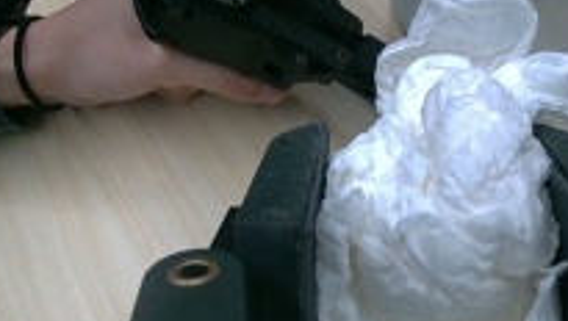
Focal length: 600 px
Estimate the distance that separates the crumpled white tissue at pixel [439, 203] and point [502, 125]. Use metres. Leave out the unit. -> 0.015
Depth reading at the crumpled white tissue at pixel [439, 203]? Use metres. Leave out the unit. -> 0.079
Is the bin at pixel [561, 9] or is point [502, 125] the farther one from the camera? -> bin at pixel [561, 9]
